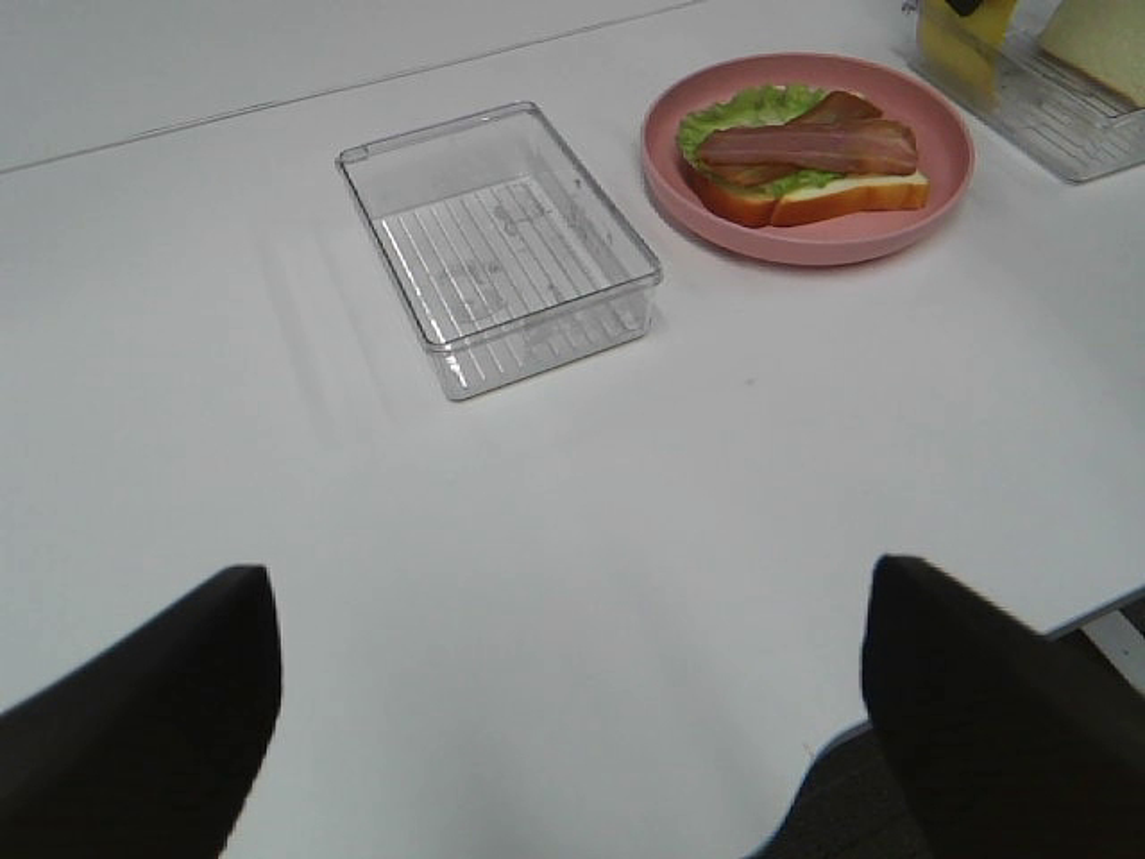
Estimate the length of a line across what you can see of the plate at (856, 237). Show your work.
Real span ≈ 20.5 cm
Edges: (643, 159), (974, 159)
Span in the image = 974 - 643 = 331 px
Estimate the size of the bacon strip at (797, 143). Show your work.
Real span ≈ 12.9 cm
Edges: (706, 140), (915, 147)
Span in the image = √((915 - 706)² + (147 - 140)²) = 209 px
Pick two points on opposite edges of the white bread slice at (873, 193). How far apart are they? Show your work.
Real span ≈ 9.6 cm
Edges: (775, 207), (927, 186)
Span in the image = √((927 - 775)² + (207 - 186)²) = 153 px
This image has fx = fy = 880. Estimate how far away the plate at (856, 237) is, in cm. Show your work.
Depth = focal length × real span / span in the image = 880 × 20.5 / 331 = 54.5 cm
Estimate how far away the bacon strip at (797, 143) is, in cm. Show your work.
Depth = focal length × real span / span in the image = 880 × 12.9 / 209 = 54.3 cm
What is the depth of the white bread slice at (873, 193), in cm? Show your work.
Depth = focal length × real span / span in the image = 880 × 9.6 / 153 = 55.2 cm
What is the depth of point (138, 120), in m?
0.671
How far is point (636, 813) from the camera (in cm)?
33.7
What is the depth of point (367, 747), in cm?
35.7
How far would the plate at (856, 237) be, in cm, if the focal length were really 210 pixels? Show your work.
Depth = focal length × real span / span in the image = 210 × 20.5 / 331 = 13.0 cm
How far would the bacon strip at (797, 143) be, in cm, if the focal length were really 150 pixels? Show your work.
Depth = focal length × real span / span in the image = 150 × 12.9 / 209 = 9.3 cm
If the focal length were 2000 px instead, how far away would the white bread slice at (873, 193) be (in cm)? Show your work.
Depth = focal length × real span / span in the image = 2000 × 9.6 / 153 = 125.5 cm
